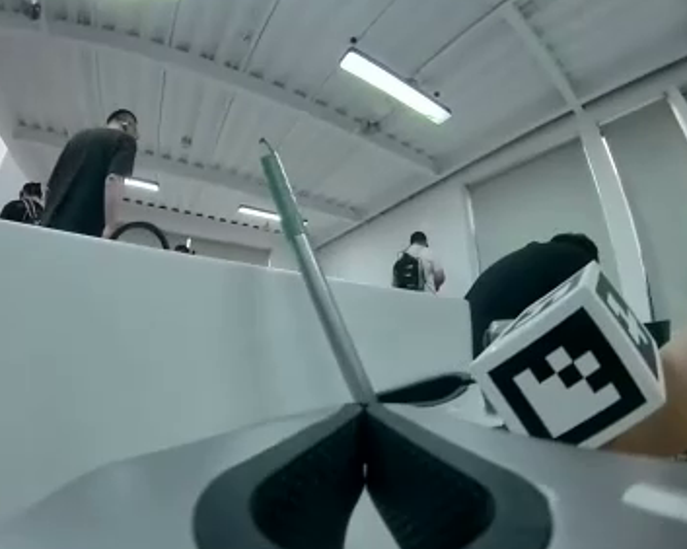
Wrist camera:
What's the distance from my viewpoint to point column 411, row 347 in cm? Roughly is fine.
about 37 centimeters

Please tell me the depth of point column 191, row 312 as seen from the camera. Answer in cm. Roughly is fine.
about 24 centimeters

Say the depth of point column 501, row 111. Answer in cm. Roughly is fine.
about 264 centimeters

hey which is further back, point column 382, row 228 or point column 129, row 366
point column 382, row 228

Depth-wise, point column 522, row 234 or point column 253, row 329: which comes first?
point column 253, row 329

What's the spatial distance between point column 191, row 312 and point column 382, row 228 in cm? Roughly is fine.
about 453 centimeters

